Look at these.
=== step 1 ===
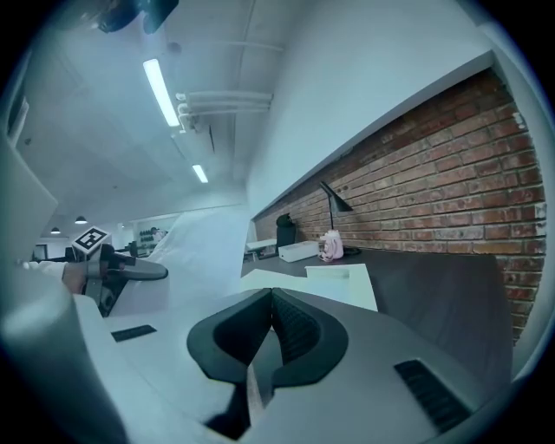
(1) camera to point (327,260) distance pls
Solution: around 2.3 feet
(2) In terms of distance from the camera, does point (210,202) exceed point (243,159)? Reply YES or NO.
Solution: YES
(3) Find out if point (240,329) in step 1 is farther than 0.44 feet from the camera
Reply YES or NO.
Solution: NO
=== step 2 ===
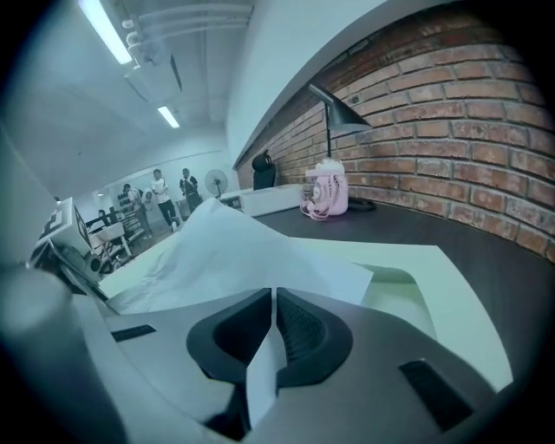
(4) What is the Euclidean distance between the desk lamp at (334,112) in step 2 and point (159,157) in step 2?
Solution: around 15.8 feet
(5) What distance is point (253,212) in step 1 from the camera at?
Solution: around 12.4 feet
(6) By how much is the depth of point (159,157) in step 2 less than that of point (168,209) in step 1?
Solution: 3.2 feet
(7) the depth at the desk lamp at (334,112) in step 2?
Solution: around 1.1 feet
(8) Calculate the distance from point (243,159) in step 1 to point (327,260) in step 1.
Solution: around 11.7 feet
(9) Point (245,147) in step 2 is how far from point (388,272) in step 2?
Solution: around 7.4 feet
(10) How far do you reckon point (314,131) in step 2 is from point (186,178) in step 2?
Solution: around 12.0 feet
